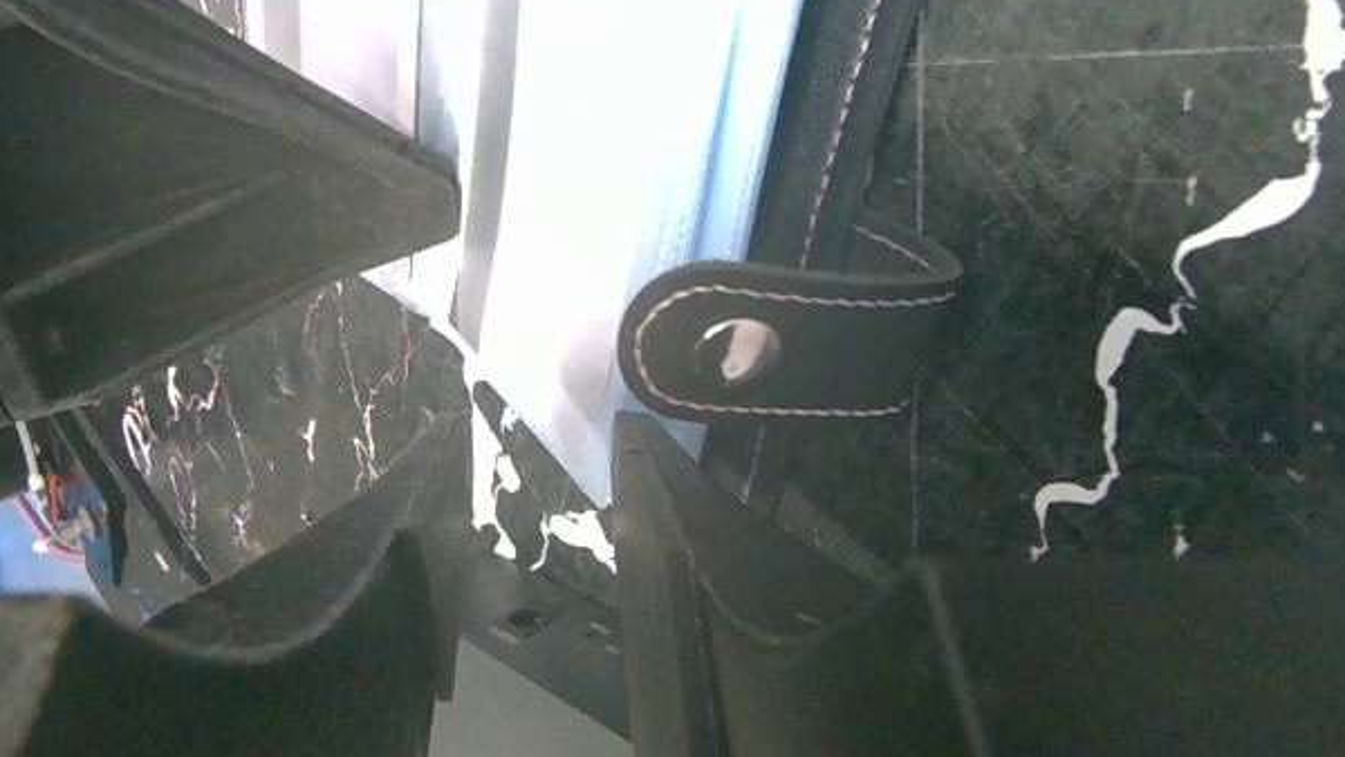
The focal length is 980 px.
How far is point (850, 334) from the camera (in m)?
0.116
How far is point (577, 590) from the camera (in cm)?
20.2
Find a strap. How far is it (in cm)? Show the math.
Location: (790, 337)
Edge pixels: (618, 329), (943, 318)
Size in pixels = √((943 - 618)² + (329 - 318)²) = 325 px
Actual size ≈ 3.9 cm
Distance = focal length × actual size / size in pixels = 980 × 3.9 / 325 = 11.8 cm
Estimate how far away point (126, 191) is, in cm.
14.9
